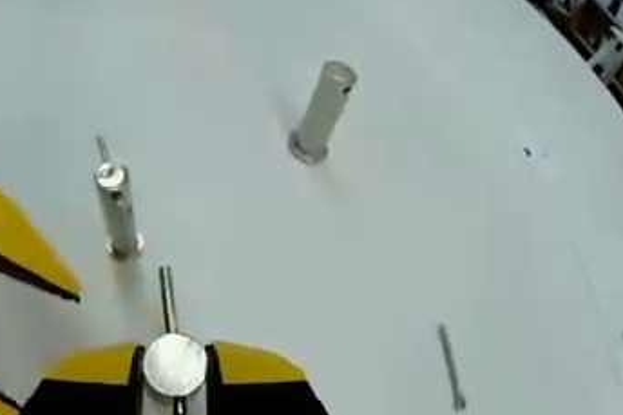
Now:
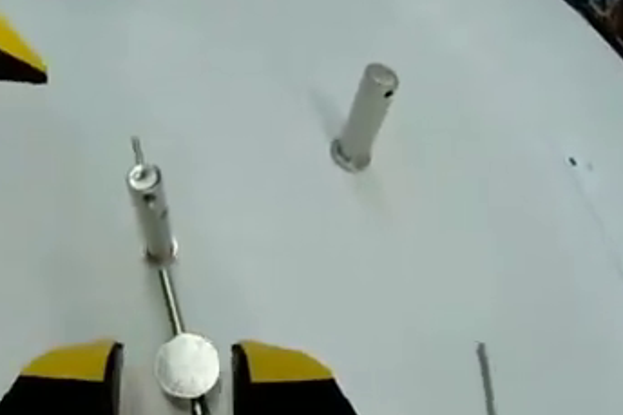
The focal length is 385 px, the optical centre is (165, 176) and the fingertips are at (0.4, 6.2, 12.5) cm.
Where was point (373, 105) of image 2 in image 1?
[331, 101]
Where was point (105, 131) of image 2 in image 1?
[67, 124]
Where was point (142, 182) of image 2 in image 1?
[109, 179]
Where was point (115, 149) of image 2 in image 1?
[77, 145]
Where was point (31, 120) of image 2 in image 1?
out of view
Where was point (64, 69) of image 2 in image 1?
[23, 66]
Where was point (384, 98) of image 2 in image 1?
[342, 94]
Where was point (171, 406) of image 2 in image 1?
[154, 404]
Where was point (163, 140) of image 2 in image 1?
[125, 135]
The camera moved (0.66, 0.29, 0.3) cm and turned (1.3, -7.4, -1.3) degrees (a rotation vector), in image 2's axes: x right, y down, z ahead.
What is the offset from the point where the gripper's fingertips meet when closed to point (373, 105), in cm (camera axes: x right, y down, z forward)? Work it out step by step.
Same point in image 1: (331, 101)
Lens distortion: too large to triangulate
Depth by eye ≈ 17.4 cm
Right of the camera ≈ 10.6 cm
Down from the camera ≈ -3.6 cm
From the fingertips = (right, down, depth) - fingertips = (10.6, -3.6, 17.4) - (0.4, 6.2, 12.5) = (10.2, -9.8, 4.9) cm
Between the fingers? no
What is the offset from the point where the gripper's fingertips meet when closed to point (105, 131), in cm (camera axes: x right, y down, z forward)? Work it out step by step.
Same point in image 1: (67, 124)
Lens distortion: too large to triangulate
Depth by eye ≈ 24.6 cm
Right of the camera = (x - centre x) * depth / focal length = (105 - 165) * 24.6 / 385 = -3.8 cm
Down from the camera = (y - centre y) * depth / focal length = (131 - 176) * 24.6 / 385 = -2.9 cm
From the fingertips = (right, down, depth) - fingertips = (-3.8, -2.9, 24.6) - (0.4, 6.2, 12.5) = (-4.2, -9.1, 12.1) cm
Between the fingers? no
